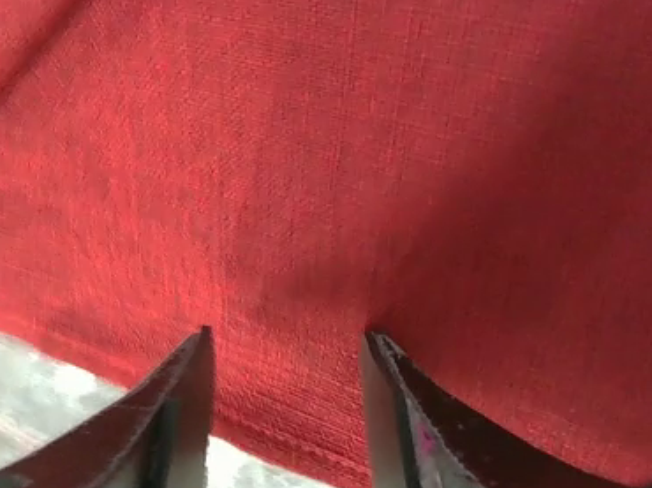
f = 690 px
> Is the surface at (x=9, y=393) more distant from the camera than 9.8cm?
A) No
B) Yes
B) Yes
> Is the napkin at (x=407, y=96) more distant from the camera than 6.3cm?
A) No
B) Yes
B) Yes
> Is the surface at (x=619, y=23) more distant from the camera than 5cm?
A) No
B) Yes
B) Yes
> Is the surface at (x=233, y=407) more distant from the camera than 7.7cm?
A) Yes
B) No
A) Yes
